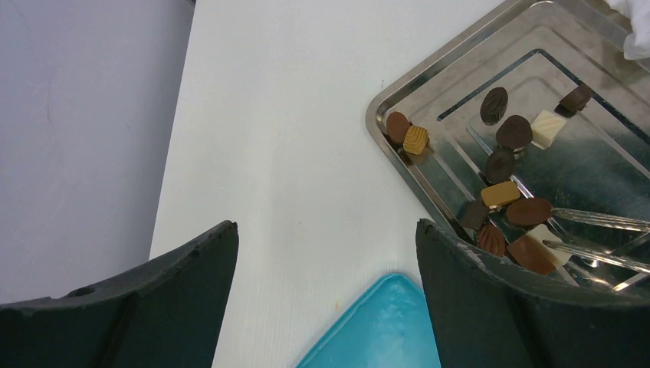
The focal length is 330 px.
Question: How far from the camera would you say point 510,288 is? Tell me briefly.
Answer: The range from the camera to point 510,288 is 0.074 m.

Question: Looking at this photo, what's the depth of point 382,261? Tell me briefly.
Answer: Relative to the camera, point 382,261 sits at a depth of 0.346 m.

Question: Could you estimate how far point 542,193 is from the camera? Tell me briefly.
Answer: Seen from the camera, point 542,193 lies at a depth of 0.309 m.

